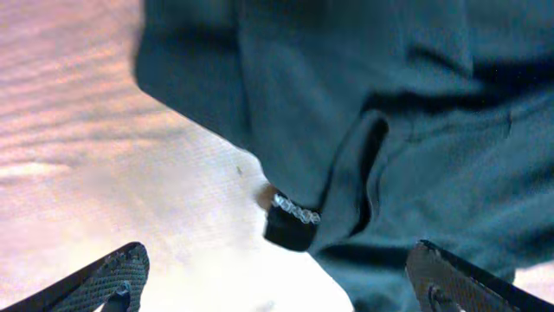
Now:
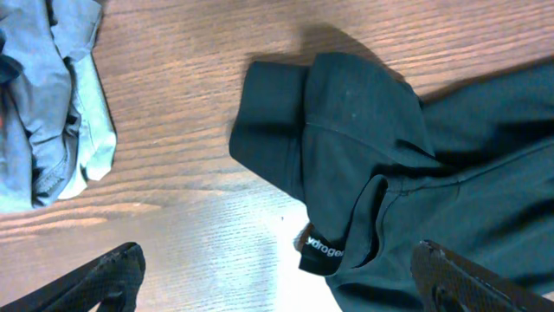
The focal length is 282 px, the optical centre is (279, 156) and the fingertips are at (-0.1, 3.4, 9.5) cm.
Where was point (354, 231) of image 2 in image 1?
[334, 196]
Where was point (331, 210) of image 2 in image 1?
[299, 167]
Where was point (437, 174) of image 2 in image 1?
[474, 104]
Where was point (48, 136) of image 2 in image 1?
out of view
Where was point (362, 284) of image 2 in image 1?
[352, 245]
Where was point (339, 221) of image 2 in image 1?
[312, 182]
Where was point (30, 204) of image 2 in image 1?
out of view
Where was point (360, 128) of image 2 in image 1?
[343, 30]
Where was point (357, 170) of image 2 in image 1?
[339, 104]
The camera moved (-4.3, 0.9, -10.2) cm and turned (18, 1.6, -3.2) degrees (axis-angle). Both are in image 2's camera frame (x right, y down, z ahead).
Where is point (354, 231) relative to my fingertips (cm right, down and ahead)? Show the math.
Same point in image 1: (334, 196)
Lens distortion: small
Without the rotation = (334, 196) rotated by (-18, -1.6, 3.2) degrees = (326, 297)
Parallax in y = 297 - 231 = 66 px
Pixels from centre = 297 - 156 = 141 px
Depth = (focal length * move down - pixels from centre * move ahead) / parallax = (282 * 0.9 - 141 * (-10.2)) / 66 = (253.8 - (-1438.2)) / 66 = 1692 / 66 = 25.6 cm
Right of the camera = (x - centre x) * depth / focal length = (354 - 279) * 25.6 / 282 = 6.8 cm
Down from the camera = (y - centre y) * depth / focal length = (231 - 156) * 25.6 / 282 = 6.8 cm
Offset = (right, down, depth) - fingertips = (6.8, 6.8, 25.6) - (-0.1, 3.4, 9.5) = (6.9, 3.4, 16.1) cm
If I closed now, would that point be between the fingertips? no
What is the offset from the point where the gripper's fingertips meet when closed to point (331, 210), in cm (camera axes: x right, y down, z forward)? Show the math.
Same point in image 1: (299, 167)
Lens distortion: small
Without the rotation = (299, 167) rotated by (-18, -1.6, 3.2) degrees = (289, 261)
Parallax in y = 261 - 210 = 51 px
Pixels from centre = 261 - 156 = 105 px
Depth = (focal length * move down - pixels from centre * move ahead) / parallax = (282 * 0.9 - 105 * (-10.2)) / 51 = (253.8 - (-1071)) / 51 = 1324.8 / 51 = 26.0 cm
Right of the camera = (x - centre x) * depth / focal length = (331 - 279) * 26.0 / 282 = 4.8 cm
Down from the camera = (y - centre y) * depth / focal length = (210 - 156) * 26.0 / 282 = 5.0 cm
Offset = (right, down, depth) - fingertips = (4.8, 5.0, 26.0) - (-0.1, 3.4, 9.5) = (4.9, 1.6, 16.5) cm
If I closed now, would that point be between the fingertips? no
